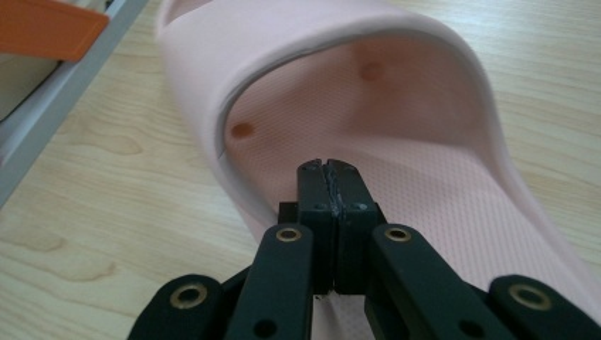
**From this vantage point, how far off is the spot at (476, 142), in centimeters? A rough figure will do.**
13 cm

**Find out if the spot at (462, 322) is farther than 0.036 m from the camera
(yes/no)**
Yes

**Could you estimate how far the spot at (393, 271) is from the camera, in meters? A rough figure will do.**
0.06 m

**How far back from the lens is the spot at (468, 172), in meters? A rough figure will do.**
0.13 m

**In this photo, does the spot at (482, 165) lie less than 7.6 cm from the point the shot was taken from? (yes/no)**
No

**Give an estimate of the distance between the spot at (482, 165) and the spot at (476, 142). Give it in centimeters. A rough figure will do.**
1 cm

